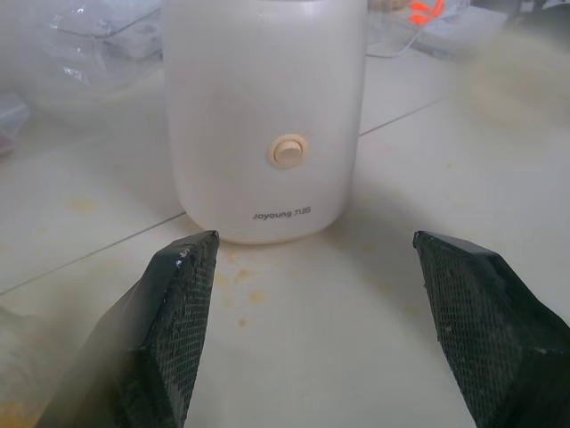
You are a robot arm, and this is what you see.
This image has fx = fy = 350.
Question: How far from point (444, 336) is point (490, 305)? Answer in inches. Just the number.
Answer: 0.9

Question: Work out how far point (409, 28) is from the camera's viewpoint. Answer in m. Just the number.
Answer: 0.561

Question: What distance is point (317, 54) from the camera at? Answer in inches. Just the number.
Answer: 6.4

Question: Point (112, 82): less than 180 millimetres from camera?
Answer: nope

